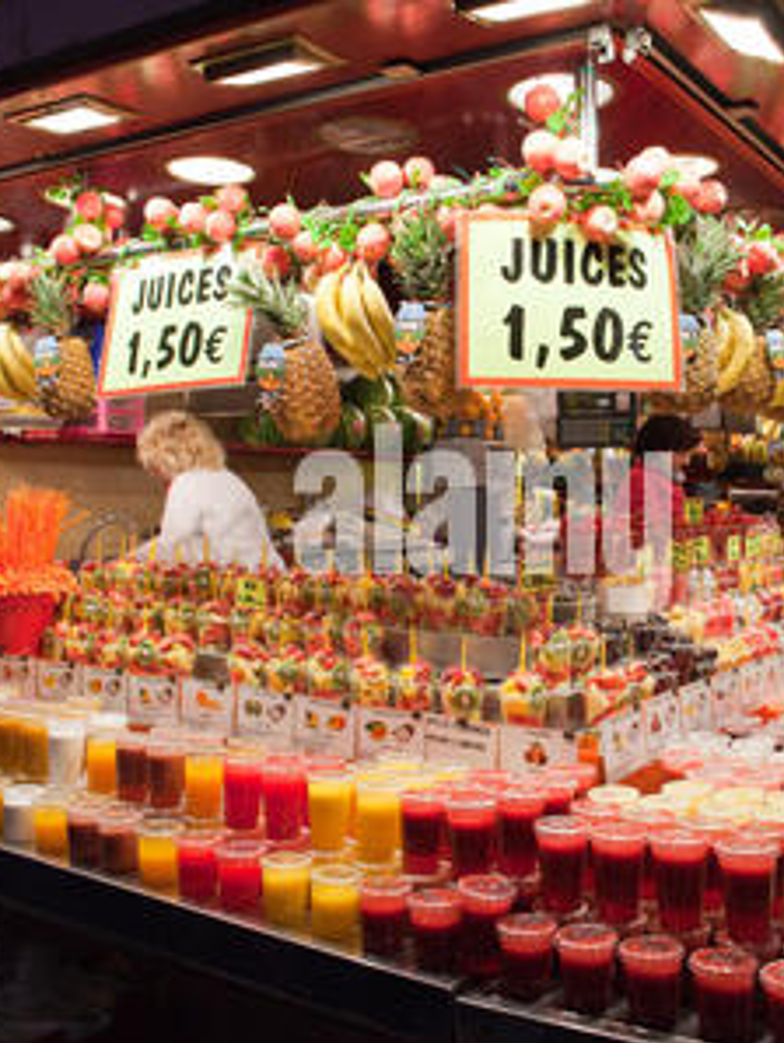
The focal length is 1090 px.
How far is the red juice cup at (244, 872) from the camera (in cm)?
217.0
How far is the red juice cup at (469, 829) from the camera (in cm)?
202.0
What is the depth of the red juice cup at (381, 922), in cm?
193.6
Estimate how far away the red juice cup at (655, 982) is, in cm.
167.1
